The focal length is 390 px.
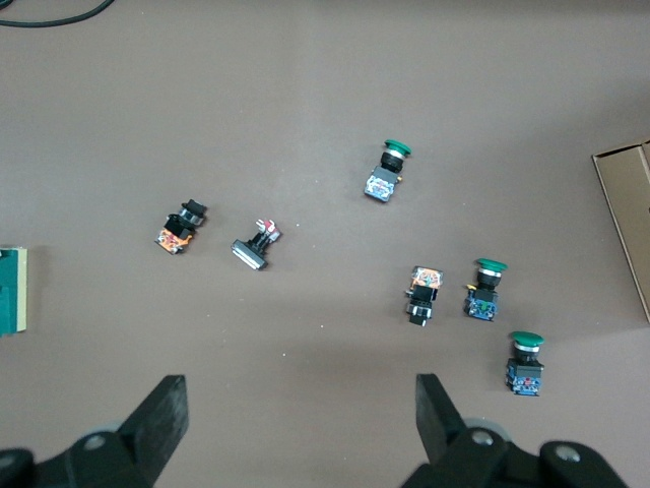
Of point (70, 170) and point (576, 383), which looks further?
point (70, 170)

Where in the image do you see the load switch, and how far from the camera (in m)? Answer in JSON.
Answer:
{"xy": [11, 291], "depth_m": 0.545}

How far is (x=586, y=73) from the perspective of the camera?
1.734 feet

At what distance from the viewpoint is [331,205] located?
54.9 centimetres

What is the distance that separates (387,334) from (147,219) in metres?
0.38

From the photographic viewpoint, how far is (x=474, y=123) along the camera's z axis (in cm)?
53.7

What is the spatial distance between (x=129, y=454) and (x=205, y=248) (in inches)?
18.43

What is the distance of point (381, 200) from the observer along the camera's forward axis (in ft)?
1.79

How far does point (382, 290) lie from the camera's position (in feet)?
1.79

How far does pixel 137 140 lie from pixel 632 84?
689 millimetres

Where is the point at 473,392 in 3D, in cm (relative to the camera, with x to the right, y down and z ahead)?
(20.3, 20.4, 54.2)

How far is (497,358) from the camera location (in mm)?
540

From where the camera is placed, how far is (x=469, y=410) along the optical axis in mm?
542

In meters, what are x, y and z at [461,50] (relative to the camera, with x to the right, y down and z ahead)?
(0.185, -0.269, 0.537)

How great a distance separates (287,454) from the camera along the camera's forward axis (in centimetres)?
55.7

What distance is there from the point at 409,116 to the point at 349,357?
34.5 cm
